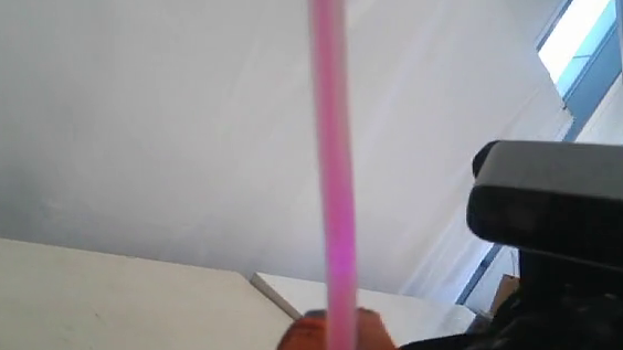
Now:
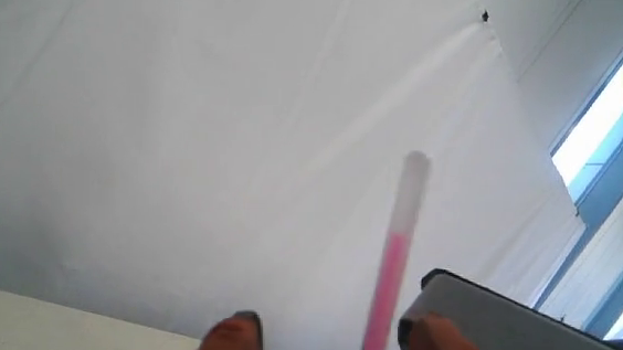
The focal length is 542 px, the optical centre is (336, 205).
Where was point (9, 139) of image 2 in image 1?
out of view
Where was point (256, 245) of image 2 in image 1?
[239, 169]
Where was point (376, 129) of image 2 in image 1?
[350, 36]
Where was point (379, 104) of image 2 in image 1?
[351, 8]
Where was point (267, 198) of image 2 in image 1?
[244, 119]
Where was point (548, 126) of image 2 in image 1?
[532, 18]
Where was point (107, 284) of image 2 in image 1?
[92, 220]
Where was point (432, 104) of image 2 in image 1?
[408, 3]
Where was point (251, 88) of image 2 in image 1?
[211, 2]
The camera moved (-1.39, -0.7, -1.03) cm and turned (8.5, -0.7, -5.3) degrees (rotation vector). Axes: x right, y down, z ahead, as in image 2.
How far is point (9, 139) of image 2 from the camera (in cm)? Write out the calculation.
Same point in image 1: out of view, so can't triangulate
Depth by eye: about 56.6 cm
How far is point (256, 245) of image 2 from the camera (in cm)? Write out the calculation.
Same point in image 1: (239, 169)
Lens distortion: small
Corrected for the turn = (239, 169) rotated by (-8.5, 0.7, 5.3) degrees = (246, 241)
Shift in x = 246 - 256 = -10 px
Pixels from centre = 246 - 336 = -90 px
Depth = (focal length * move right - pixels from centre * move ahead) / shift = (542 * (-1.39) - (-90) * (-1.03)) / (-10) = (-753.38 - 92.7) / (-10) = -846.08 / (-10) = 84.6 cm
